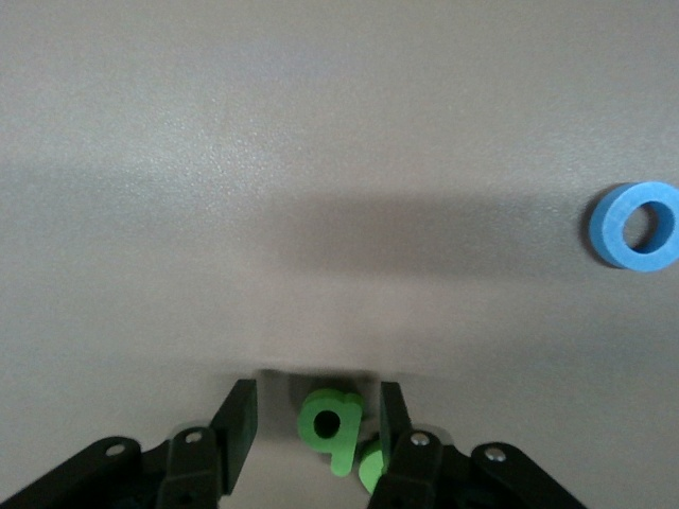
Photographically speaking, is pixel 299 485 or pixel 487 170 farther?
pixel 299 485

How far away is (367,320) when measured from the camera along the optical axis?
0.527 feet

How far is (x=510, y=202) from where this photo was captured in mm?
153

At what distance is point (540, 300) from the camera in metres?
0.16

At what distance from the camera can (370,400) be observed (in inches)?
6.54

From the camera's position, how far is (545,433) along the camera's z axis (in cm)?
16.7

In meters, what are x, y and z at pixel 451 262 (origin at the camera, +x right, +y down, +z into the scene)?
(0.041, 0.001, 0.157)

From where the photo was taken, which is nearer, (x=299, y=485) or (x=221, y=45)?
(x=221, y=45)

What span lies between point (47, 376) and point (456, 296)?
0.550ft

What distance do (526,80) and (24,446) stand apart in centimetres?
24.6

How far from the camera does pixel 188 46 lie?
0.15m

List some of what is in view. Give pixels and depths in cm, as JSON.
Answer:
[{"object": "green letter", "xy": [332, 424], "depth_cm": 16.7}]

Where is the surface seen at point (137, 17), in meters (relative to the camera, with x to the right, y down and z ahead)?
(-0.073, -0.086, 0.145)

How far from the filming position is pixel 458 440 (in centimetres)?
16.8

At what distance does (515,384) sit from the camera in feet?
0.54

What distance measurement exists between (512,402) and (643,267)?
7.0cm

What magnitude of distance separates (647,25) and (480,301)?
0.11 metres
